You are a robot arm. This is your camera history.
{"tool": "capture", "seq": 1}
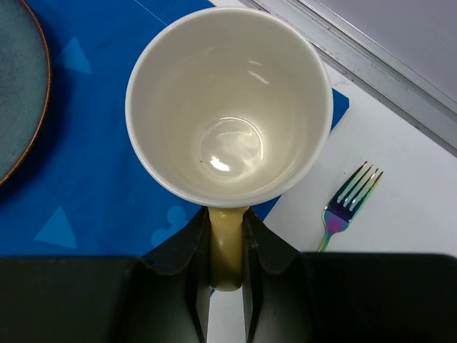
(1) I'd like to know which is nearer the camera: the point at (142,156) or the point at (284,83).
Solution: The point at (142,156).
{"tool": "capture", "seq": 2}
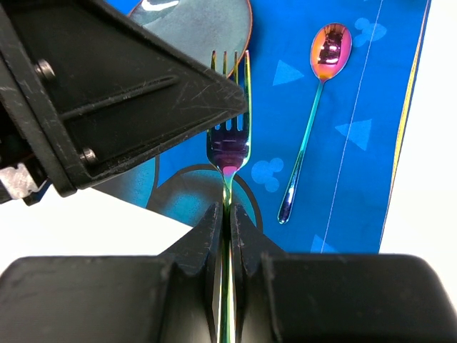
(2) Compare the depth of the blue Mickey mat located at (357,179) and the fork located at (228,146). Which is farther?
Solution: The blue Mickey mat.
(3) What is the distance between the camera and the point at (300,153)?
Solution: 0.279 meters.
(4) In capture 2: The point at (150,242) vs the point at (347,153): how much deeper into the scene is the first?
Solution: 0.055 meters.
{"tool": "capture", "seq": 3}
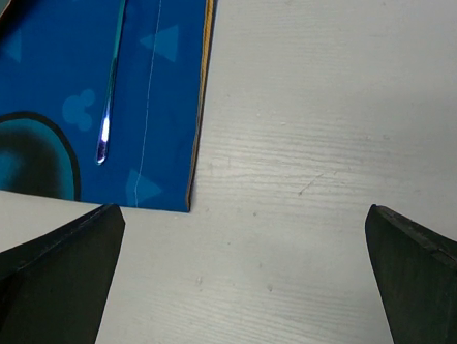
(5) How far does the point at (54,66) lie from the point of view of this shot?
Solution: 0.356 meters.
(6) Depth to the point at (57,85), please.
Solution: 0.354 meters.
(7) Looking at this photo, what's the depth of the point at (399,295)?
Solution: 0.115 meters.
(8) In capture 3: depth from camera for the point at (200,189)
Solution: 0.304 meters.
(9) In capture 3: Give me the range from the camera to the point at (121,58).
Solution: 0.336 meters.
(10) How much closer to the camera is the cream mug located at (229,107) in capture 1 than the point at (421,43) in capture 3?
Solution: 0.116 meters.
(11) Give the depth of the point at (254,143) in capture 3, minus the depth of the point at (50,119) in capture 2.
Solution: 0.209 meters.
